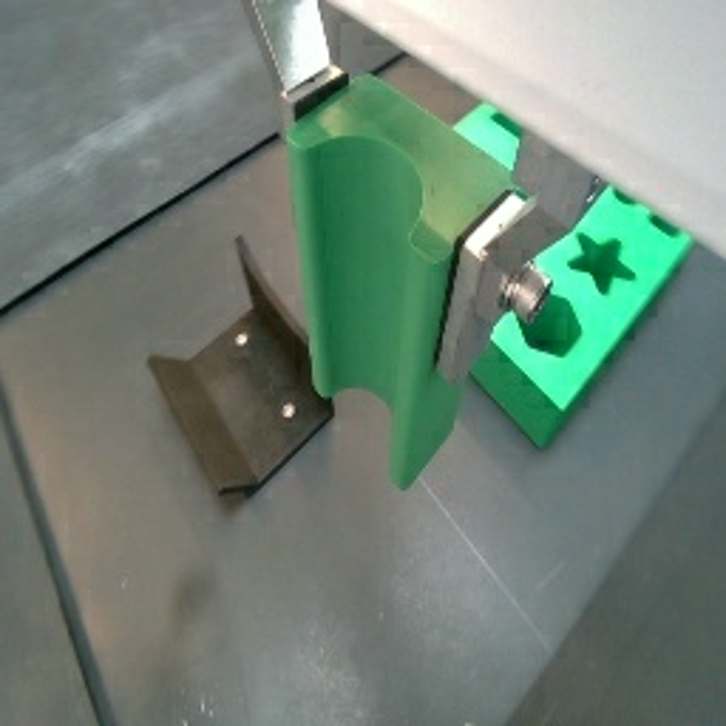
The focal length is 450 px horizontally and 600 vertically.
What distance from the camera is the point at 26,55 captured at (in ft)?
1.473

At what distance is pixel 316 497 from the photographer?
35.1 cm

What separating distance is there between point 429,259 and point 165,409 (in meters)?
0.341

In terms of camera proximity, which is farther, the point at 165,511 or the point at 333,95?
the point at 165,511

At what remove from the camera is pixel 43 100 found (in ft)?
1.493

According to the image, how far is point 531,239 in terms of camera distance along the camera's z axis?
9.8cm

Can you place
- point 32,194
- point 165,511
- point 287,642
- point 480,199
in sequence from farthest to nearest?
point 32,194, point 165,511, point 287,642, point 480,199

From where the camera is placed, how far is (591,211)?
408mm

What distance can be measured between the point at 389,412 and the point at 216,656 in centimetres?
19.0

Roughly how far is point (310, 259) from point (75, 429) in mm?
328

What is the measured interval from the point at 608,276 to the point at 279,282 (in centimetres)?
30.2

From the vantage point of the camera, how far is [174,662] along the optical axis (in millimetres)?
303

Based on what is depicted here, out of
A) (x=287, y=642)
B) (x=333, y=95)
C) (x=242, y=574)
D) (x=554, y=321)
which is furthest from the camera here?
(x=554, y=321)

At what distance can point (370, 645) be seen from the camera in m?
0.304

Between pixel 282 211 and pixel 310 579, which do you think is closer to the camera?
pixel 310 579

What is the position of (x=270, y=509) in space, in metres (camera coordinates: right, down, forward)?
(-0.066, 0.084, 0.349)

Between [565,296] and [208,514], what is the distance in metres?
0.318

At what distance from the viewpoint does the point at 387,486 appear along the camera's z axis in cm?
35.3

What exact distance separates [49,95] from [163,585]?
399 mm

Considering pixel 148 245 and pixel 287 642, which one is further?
pixel 148 245

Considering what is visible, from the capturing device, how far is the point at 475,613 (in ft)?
1.014

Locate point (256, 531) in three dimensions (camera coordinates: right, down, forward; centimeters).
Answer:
(-7.5, 9.6, 34.1)

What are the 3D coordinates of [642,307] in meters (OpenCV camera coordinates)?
(0.235, -0.036, 0.359)
